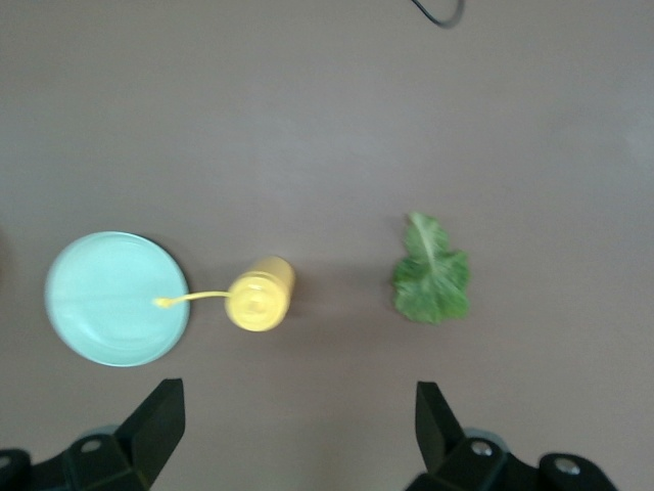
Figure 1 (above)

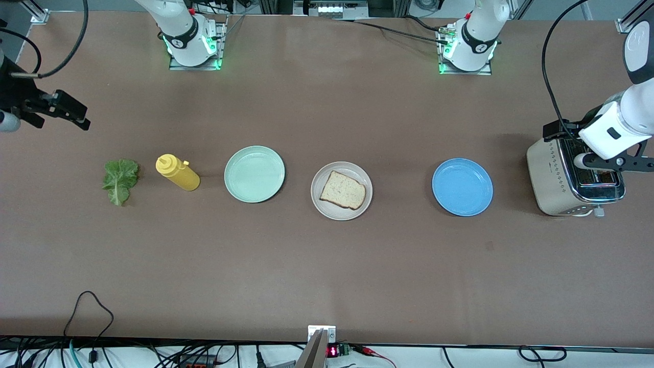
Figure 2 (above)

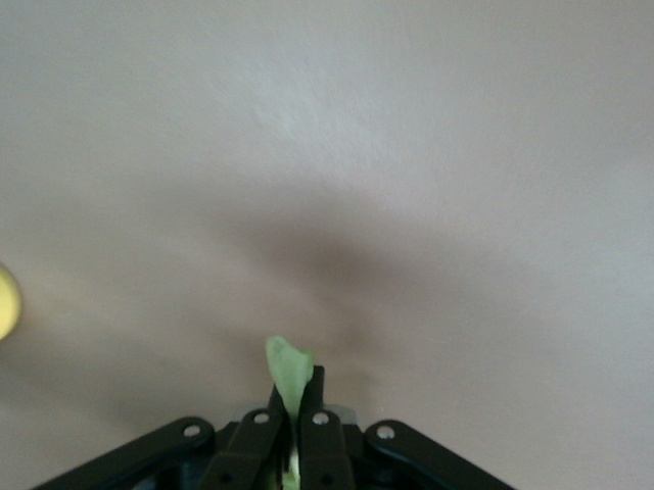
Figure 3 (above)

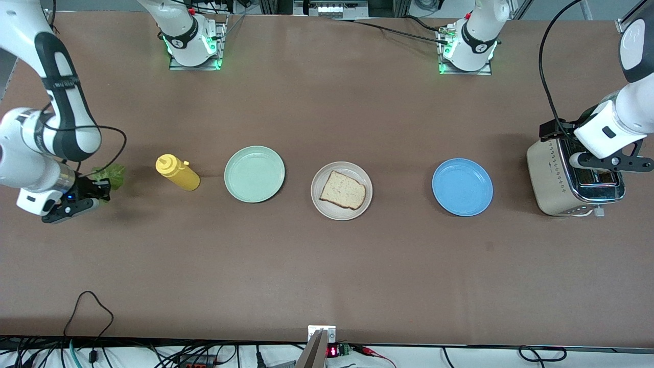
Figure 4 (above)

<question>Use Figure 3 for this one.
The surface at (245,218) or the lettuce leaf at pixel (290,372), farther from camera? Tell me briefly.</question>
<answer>It's the surface at (245,218).</answer>
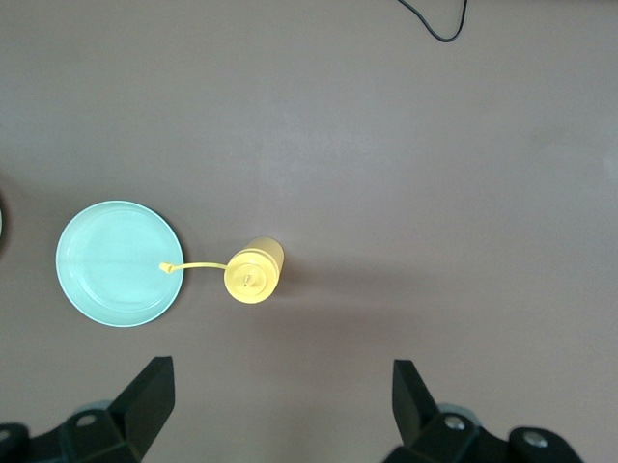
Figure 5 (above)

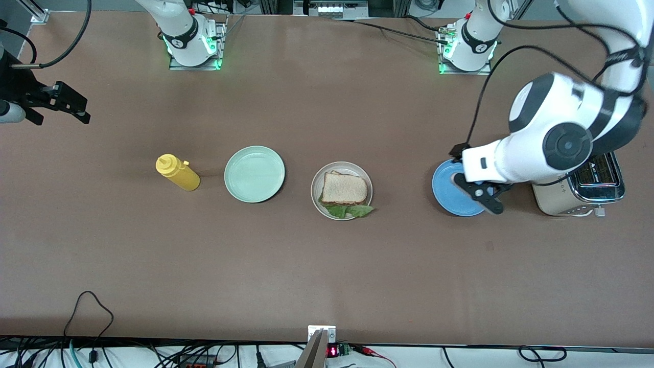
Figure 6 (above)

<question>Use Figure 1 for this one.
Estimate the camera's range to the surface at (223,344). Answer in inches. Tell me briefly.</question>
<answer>Close to 23.6in.</answer>
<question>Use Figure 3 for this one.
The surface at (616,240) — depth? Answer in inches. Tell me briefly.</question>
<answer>That's 9.5in.</answer>
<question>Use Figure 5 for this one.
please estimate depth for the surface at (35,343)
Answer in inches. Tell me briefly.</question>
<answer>Its depth is about 24.1in.</answer>
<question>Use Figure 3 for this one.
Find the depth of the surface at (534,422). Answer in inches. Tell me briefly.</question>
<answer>Looks like 10.4in.</answer>
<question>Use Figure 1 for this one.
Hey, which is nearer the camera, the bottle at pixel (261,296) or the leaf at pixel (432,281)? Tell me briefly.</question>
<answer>The bottle.</answer>
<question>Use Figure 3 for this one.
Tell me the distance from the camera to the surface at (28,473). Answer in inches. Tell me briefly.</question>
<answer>10.7in from the camera.</answer>
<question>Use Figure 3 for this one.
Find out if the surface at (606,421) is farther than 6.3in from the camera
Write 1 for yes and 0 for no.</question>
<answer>1</answer>
